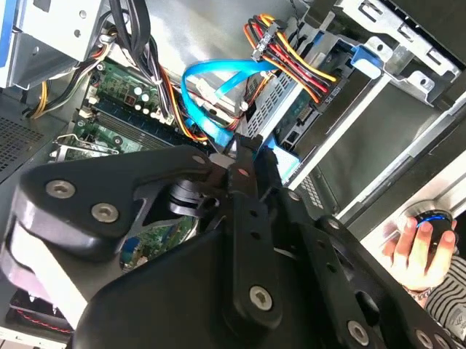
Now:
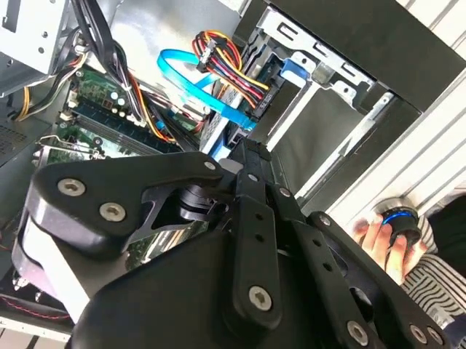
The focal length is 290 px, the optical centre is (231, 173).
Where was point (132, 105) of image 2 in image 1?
[161, 100]
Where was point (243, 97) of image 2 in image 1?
[303, 90]
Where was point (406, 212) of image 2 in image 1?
[440, 215]
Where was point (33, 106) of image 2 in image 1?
[49, 102]
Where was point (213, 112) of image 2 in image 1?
[252, 109]
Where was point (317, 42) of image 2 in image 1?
[403, 24]
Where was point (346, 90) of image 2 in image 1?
[423, 82]
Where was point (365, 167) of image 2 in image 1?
[437, 170]
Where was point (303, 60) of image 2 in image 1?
[379, 47]
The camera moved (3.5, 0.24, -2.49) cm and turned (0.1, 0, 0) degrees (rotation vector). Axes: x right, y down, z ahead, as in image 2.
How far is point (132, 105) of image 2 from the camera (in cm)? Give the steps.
In image 1: (161, 100)
Lens distortion: small
With the camera's turn undone = (161, 100) rotated by (-0.1, 0, 0) degrees = (161, 101)
Parallax in x = 161 - 132 = 29 px
Pixels from centre = 161 - 231 = -70 px
Depth = (focal length × move right - pixels from centre × move ahead) / parallax = (290 × 3.5 - (-70) × (-2.49)) / 29 = (1015 - 174.3) / 29 = 840.7 / 29 = 29.0 cm
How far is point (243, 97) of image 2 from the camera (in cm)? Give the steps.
In image 1: (303, 90)
Lens distortion: small
With the camera's turn undone = (303, 90) rotated by (-0.1, 0, 0) degrees = (303, 91)
Parallax in x = 303 - 243 = 60 px
Pixels from centre = 303 - 231 = 72 px
Depth = (focal length × move right - pixels from centre × move ahead) / parallax = (290 × 3.5 - 72 × (-2.49)) / 60 = (1015 - (-179.28)) / 60 = 1194.28 / 60 = 19.9 cm
